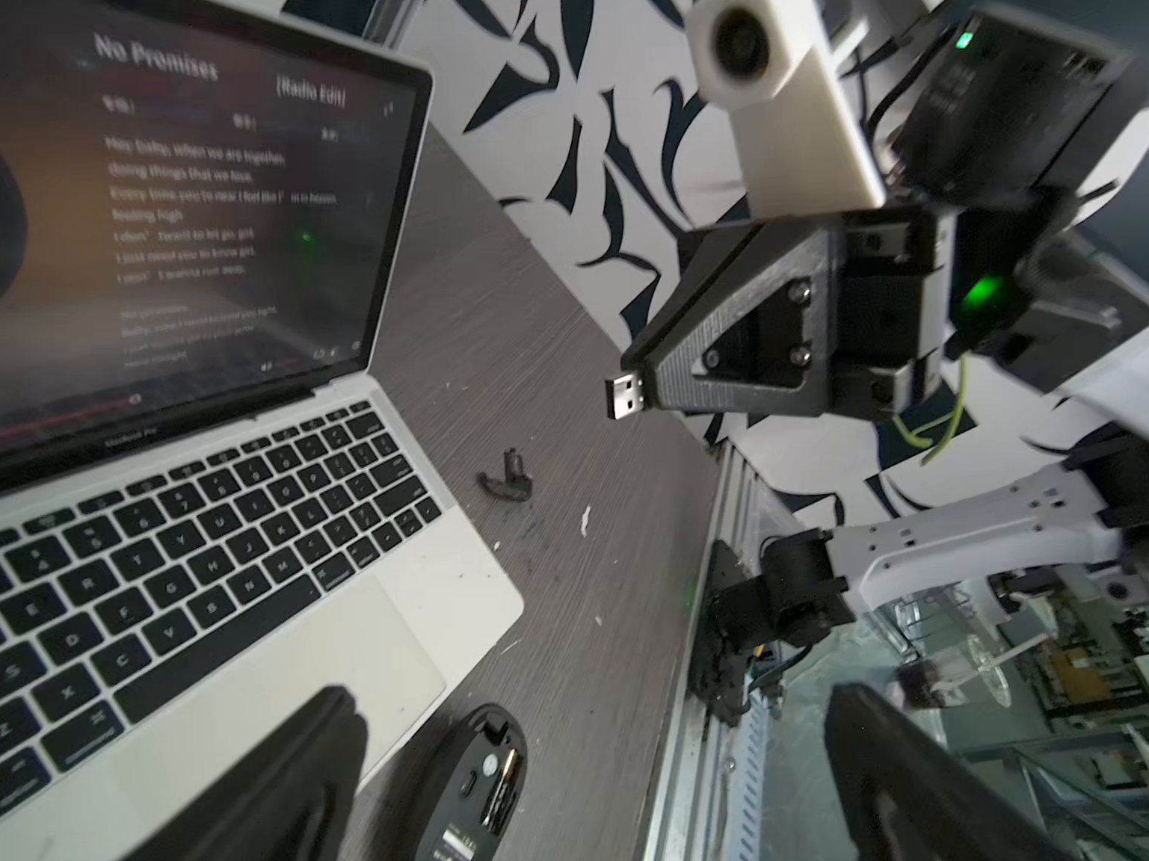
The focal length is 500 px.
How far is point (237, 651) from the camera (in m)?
0.26
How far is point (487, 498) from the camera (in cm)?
43.2
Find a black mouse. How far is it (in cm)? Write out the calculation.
Location: (472, 801)
Opposite edges: (419, 784), (508, 824)
Size in pixels = sqrt((508 - 419)^2 + (824 - 784)^2) = 98 px
Actual size ≈ 5.8 cm
Distance from the camera = focal length * actual size / size in pixels = 500 * 5.8 / 98 = 29.6 cm
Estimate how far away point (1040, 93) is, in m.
0.18
